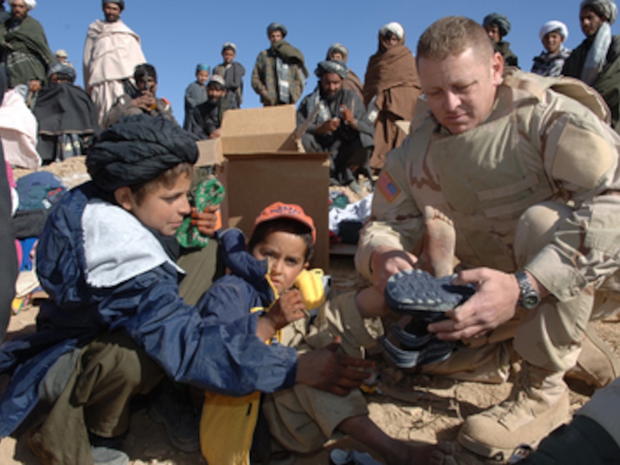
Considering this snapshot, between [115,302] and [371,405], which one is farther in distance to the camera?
[371,405]

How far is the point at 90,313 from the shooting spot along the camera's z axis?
1738mm

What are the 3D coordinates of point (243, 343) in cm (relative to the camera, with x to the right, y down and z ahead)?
(-23, 39, 168)

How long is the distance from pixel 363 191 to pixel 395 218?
4.17 meters

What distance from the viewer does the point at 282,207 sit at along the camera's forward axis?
2607 mm

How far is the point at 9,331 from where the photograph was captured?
8.88 ft

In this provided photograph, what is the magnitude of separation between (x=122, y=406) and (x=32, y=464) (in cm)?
40

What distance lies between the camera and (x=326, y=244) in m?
3.30

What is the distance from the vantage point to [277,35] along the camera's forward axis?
25.8 feet

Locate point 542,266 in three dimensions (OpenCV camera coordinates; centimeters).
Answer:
(77, 11, 157)

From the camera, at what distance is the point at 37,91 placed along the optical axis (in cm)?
751

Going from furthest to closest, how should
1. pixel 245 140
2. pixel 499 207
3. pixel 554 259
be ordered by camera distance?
1. pixel 245 140
2. pixel 499 207
3. pixel 554 259

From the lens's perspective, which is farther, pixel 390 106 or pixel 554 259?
pixel 390 106

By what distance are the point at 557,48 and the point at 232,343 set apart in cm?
636

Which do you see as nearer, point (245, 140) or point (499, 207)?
point (499, 207)

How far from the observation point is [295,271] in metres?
2.52

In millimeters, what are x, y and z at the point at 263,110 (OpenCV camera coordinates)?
(-393, -1043, 4107)

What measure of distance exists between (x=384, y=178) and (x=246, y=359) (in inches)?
43.9

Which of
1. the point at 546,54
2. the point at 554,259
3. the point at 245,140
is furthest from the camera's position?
the point at 546,54

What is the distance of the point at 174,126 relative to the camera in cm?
193

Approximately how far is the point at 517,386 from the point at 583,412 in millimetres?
784

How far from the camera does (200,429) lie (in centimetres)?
175

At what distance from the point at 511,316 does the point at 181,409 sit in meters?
1.30
